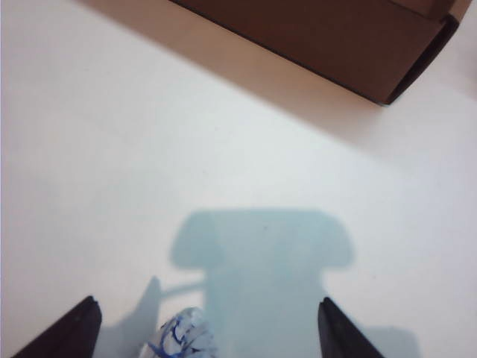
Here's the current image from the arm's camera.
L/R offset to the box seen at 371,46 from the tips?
6.4 centimetres to the right
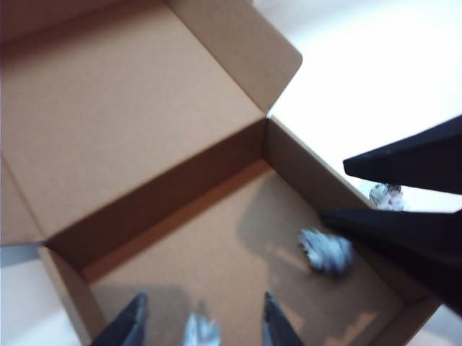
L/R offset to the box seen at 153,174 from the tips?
5.6 centimetres to the left
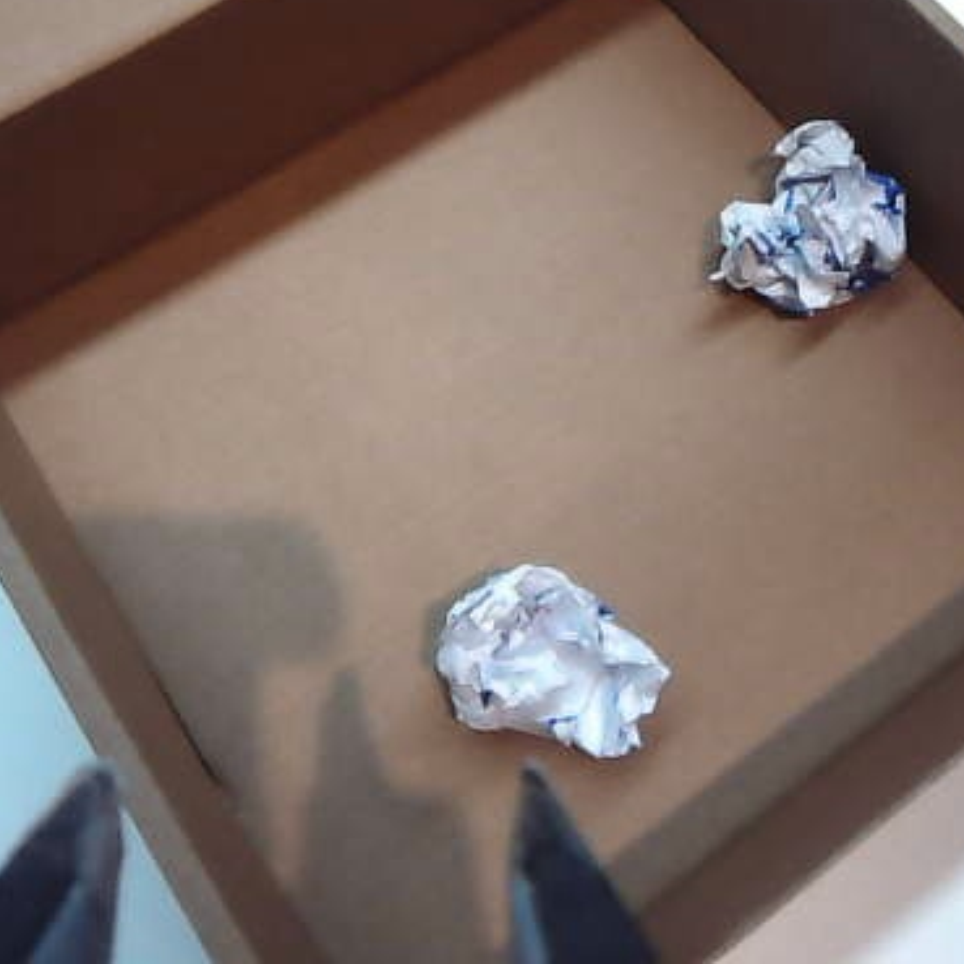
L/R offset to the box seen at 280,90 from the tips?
2.7 centimetres to the left
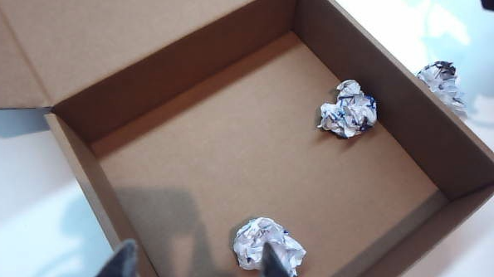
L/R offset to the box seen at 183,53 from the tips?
2.9 centimetres to the left
